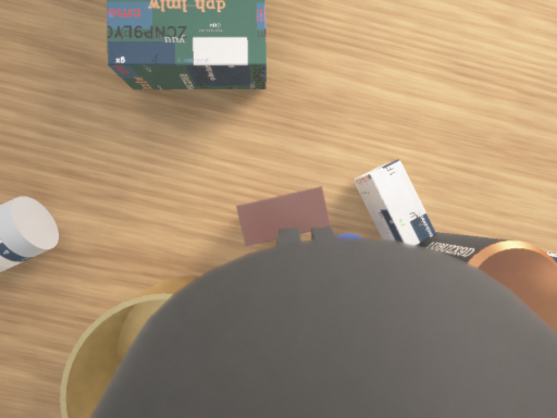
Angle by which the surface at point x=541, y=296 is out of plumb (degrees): 90
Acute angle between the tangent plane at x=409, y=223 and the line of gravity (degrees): 90
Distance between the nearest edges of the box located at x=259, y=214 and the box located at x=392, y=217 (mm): 55
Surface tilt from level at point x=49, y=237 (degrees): 90
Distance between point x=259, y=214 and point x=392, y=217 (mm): 131
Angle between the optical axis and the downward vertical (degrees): 3
